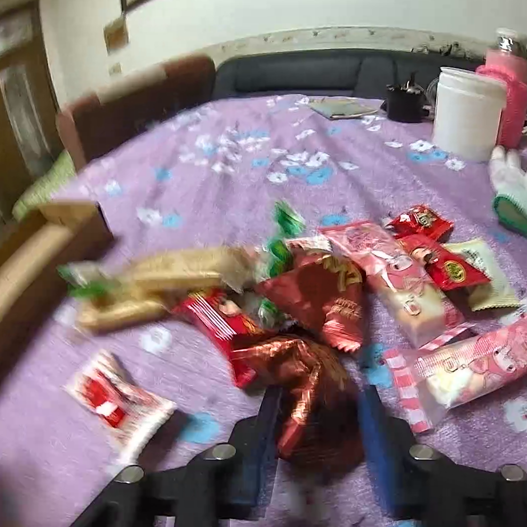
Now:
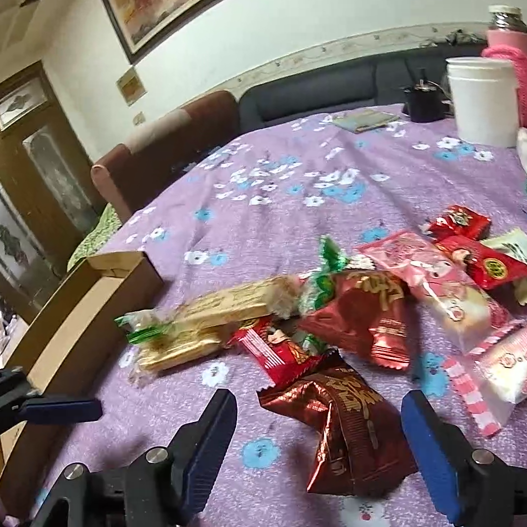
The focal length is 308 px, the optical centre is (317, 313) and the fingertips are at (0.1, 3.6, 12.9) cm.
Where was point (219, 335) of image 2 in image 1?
[164, 298]
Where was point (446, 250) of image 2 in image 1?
[407, 246]
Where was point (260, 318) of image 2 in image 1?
[211, 287]
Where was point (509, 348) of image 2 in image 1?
[454, 353]
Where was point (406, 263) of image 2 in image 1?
[367, 251]
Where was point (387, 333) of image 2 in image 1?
[341, 313]
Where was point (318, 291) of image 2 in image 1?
[272, 258]
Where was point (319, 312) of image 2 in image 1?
[274, 280]
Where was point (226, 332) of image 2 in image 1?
[172, 297]
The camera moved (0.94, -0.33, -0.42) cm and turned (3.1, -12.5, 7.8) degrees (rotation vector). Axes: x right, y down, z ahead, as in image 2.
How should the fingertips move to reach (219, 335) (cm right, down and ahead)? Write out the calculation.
In image 1: (164, 298)
Lens distortion: too large to triangulate
Depth ≈ 18.5 cm
Right of the camera ≈ -6.2 cm
Down from the camera ≈ 1.3 cm
From the fingertips = (right, down, depth) − fingertips = (-6.2, 1.3, 18.5) − (0.1, 3.6, 12.9) = (-6.3, -2.3, 5.6) cm
Is that point where the fingertips would close? no
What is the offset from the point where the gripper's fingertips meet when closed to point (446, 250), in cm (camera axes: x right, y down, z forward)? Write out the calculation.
In image 1: (407, 246)
Lens distortion: too large to triangulate
Depth ≈ 16.3 cm
Right of the camera ≈ 7.4 cm
Down from the camera ≈ -3.6 cm
From the fingertips = (right, down, depth) − fingertips = (7.4, -3.6, 16.3) − (0.1, 3.6, 12.9) = (7.3, -7.2, 3.4) cm
Is that point where the fingertips would close? no
